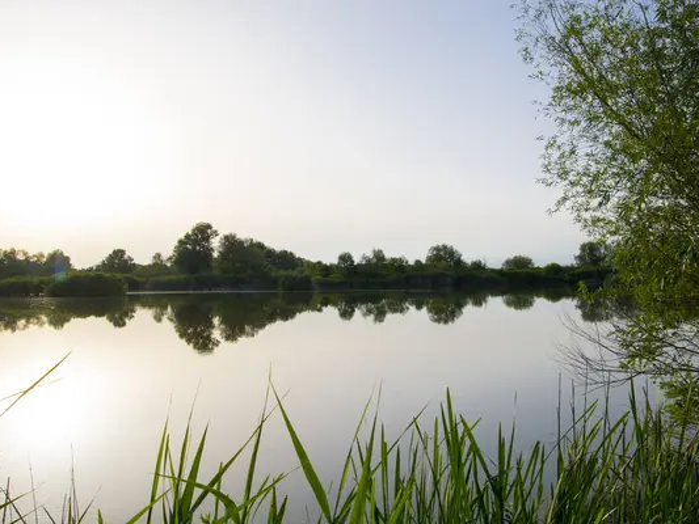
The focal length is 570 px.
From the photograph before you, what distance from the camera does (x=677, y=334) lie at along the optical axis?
6411 millimetres

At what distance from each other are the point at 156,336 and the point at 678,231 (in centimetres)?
1797

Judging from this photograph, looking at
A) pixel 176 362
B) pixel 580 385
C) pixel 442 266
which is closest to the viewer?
pixel 580 385

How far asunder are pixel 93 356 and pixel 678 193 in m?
14.8

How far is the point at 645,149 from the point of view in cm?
534

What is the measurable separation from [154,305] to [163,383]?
26.3 m

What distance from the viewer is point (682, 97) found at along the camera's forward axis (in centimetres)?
577

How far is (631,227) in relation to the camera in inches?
235

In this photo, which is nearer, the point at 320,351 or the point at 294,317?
the point at 320,351

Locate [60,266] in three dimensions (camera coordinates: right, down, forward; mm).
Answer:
(-33504, 539, 66085)

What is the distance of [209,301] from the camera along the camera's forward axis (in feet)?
133

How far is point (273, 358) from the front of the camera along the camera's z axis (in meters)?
14.8

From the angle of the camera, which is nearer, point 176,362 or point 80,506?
point 80,506

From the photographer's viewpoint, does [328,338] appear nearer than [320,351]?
No

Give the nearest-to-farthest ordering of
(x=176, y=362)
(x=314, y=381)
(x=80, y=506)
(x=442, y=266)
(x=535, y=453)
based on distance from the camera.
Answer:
(x=535, y=453)
(x=80, y=506)
(x=314, y=381)
(x=176, y=362)
(x=442, y=266)

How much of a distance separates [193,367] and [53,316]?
1731 centimetres

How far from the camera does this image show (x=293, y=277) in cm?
5924

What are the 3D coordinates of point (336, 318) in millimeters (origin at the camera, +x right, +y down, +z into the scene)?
(-594, 2583, 25765)

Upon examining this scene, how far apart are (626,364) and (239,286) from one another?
2313 inches

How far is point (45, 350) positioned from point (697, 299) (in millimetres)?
16384

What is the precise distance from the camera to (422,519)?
207cm

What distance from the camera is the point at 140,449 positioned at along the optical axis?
7.58 m

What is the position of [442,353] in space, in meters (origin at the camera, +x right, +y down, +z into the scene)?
(2.45, 2.40, 14.99)
